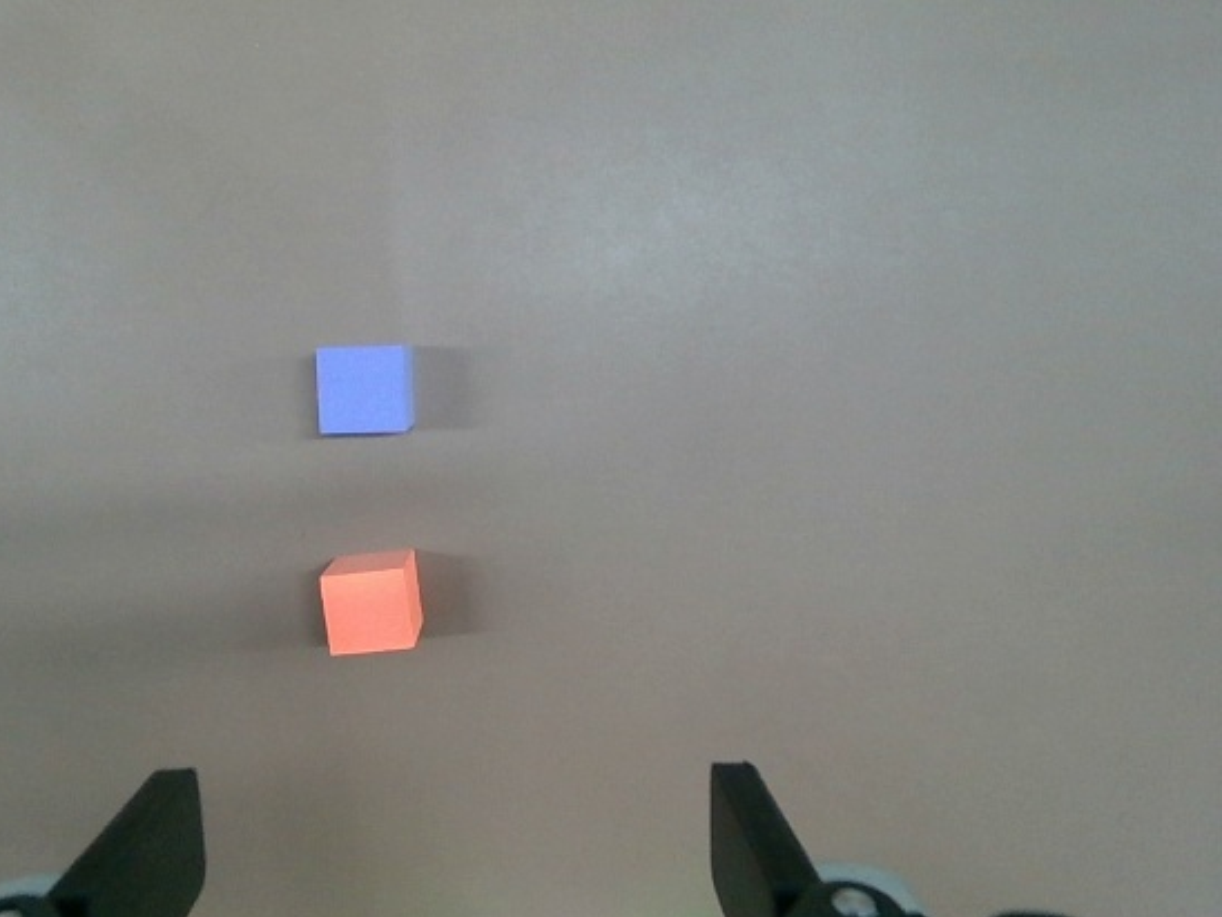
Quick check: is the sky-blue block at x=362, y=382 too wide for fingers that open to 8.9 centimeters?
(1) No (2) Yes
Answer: (1) No
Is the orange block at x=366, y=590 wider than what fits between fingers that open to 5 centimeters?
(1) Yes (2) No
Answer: (1) Yes
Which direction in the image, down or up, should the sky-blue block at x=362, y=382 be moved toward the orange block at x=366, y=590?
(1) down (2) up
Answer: (1) down
